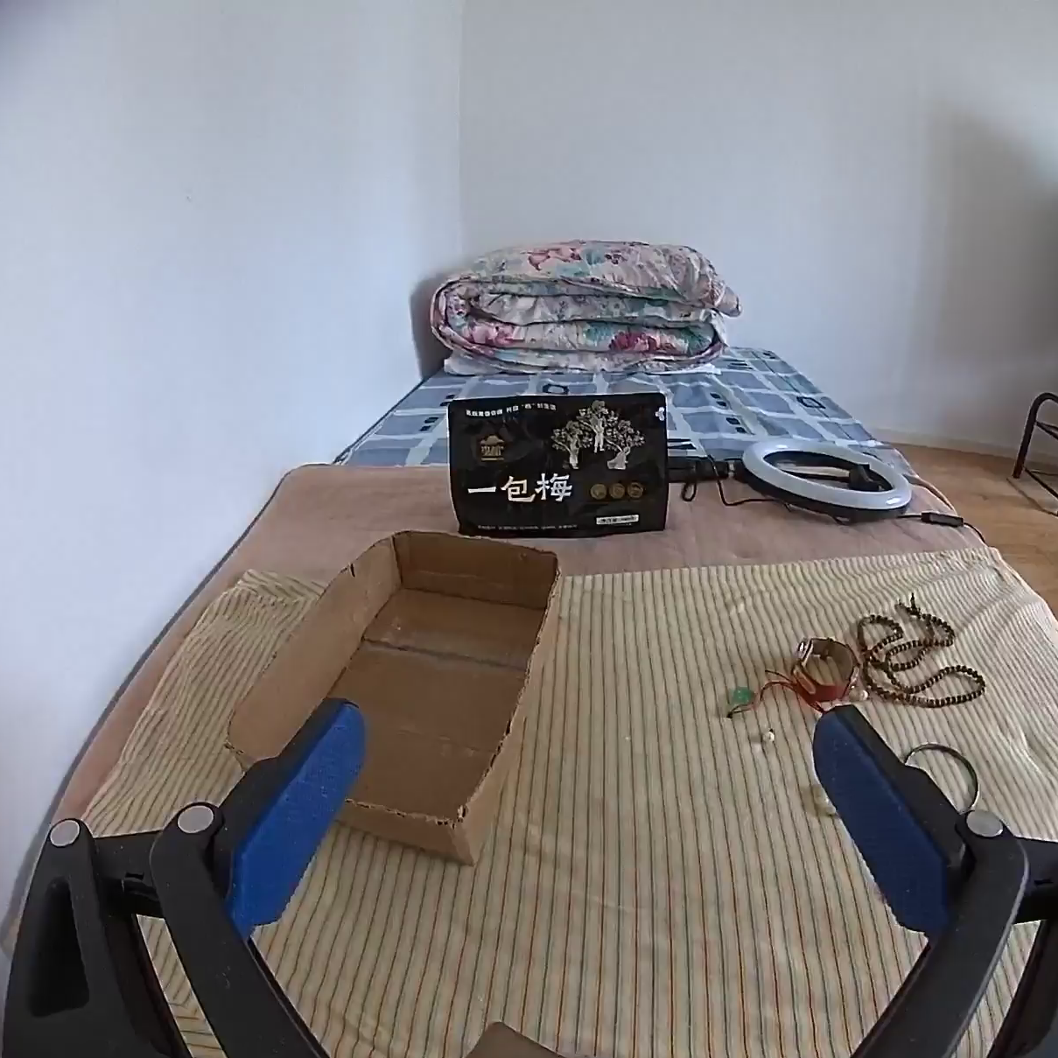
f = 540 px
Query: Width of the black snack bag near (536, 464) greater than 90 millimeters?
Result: Yes.
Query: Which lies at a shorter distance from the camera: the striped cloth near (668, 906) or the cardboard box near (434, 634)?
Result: The striped cloth.
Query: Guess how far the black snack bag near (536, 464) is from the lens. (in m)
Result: Its depth is about 0.576 meters.
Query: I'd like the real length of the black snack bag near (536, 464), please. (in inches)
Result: About 9.2 inches.
